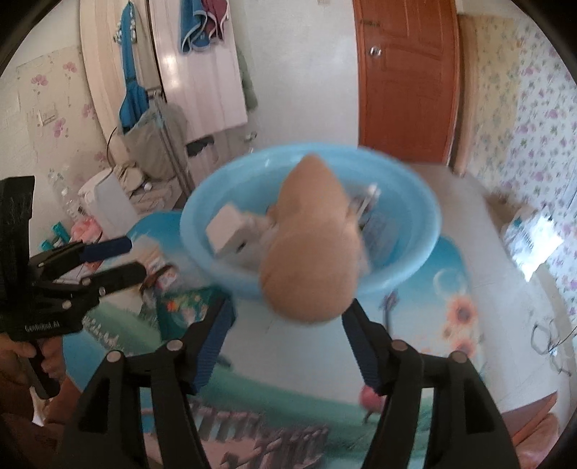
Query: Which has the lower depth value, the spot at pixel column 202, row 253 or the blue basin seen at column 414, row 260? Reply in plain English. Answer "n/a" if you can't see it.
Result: Closer: the blue basin seen at column 414, row 260
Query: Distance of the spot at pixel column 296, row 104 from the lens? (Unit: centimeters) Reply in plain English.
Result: It's roughly 130.2 cm from the lens.
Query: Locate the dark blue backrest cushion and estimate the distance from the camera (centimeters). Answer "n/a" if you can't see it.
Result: n/a
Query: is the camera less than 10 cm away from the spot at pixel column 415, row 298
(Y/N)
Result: N
